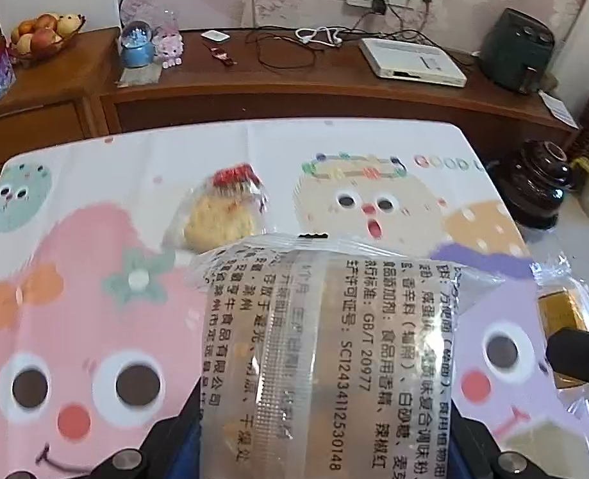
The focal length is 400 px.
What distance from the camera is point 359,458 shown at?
7.8 centimetres

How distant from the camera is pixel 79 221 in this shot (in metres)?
0.39

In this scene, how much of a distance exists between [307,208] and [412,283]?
1.089 feet

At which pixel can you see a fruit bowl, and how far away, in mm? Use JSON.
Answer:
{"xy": [43, 33], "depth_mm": 880}

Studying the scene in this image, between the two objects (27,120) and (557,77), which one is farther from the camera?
(557,77)

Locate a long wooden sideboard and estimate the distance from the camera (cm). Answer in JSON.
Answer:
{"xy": [316, 86], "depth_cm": 112.1}

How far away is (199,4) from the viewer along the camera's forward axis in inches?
47.71

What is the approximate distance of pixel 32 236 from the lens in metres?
0.38

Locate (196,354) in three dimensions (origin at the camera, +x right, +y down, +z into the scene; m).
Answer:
(-0.086, 0.097, 0.324)

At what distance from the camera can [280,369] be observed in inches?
3.50

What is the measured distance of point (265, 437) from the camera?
0.270 feet

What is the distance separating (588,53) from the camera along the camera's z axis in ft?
4.12

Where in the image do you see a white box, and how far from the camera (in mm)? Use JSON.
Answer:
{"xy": [413, 62], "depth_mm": 1206}

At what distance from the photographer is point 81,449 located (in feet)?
0.86

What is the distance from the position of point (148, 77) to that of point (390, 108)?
2.523 feet

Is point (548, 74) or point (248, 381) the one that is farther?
point (548, 74)

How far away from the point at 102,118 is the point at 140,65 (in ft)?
0.72

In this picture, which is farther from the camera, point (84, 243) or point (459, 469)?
point (84, 243)

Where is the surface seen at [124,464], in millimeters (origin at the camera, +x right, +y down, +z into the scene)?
(-37, 46, 68)

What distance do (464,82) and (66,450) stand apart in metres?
1.42

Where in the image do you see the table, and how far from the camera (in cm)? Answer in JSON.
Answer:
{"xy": [73, 299], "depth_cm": 34.1}
